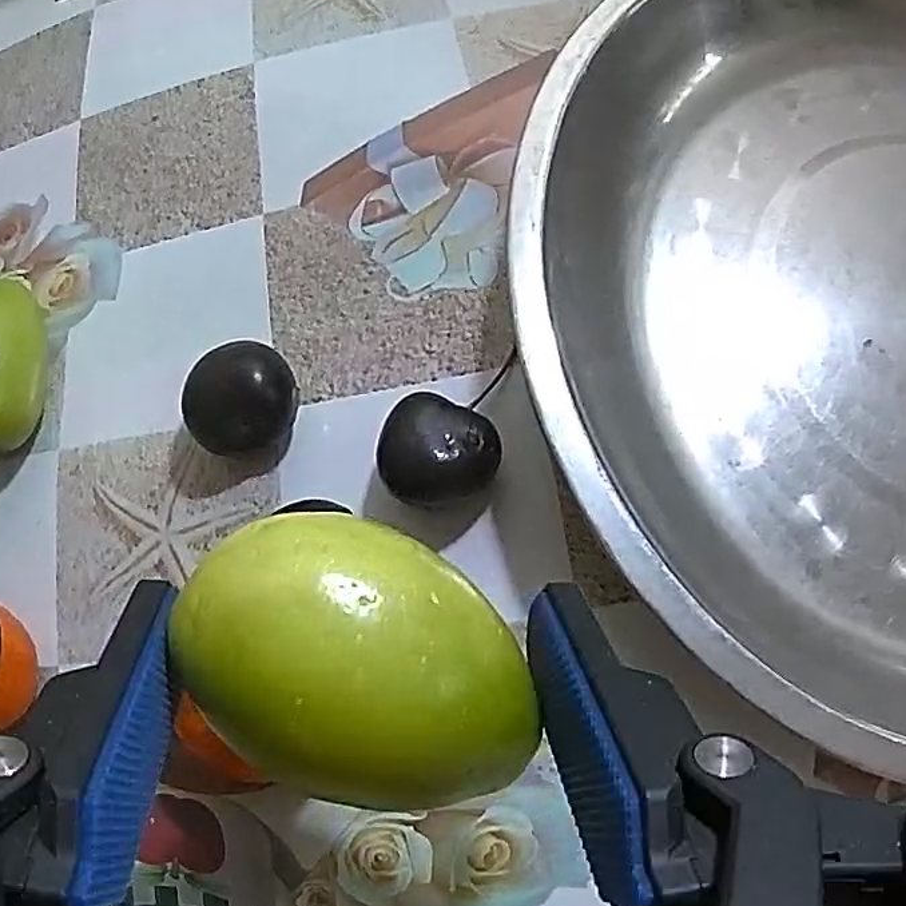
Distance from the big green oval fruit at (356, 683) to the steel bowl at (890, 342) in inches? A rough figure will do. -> ~6in.
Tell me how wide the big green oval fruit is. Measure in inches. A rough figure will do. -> ~2in.
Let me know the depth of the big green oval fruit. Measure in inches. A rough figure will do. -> ~4in.
